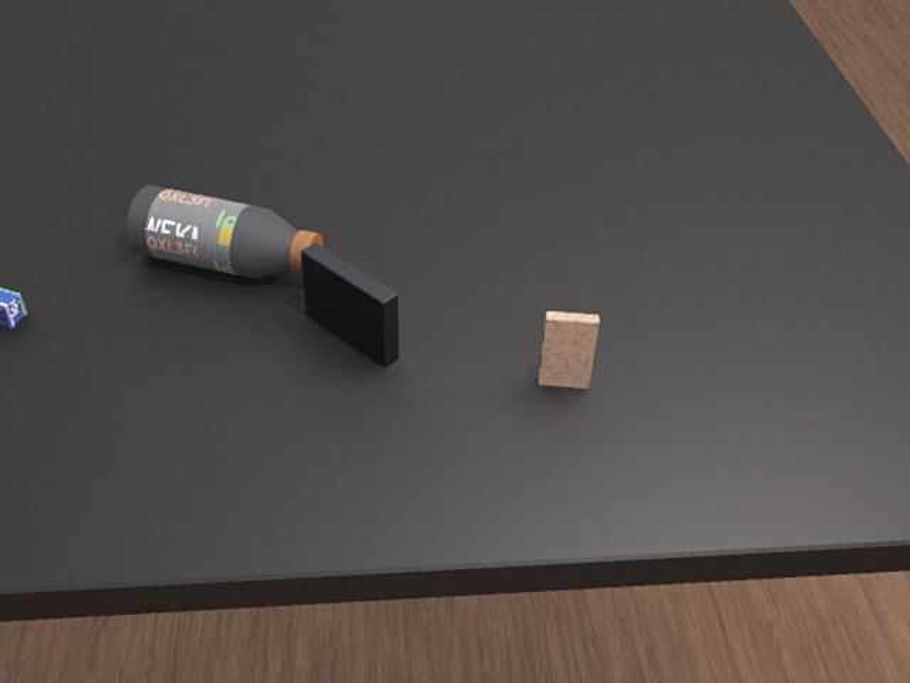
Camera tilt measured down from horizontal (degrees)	42
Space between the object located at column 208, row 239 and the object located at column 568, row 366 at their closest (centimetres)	17.7
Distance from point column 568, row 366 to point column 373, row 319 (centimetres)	12.8
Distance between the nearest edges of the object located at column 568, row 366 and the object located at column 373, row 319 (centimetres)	9.4
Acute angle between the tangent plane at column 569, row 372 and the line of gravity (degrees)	0
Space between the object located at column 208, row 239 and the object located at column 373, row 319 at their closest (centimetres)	1.6
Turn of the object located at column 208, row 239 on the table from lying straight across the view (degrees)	16
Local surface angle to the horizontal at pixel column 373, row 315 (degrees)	90
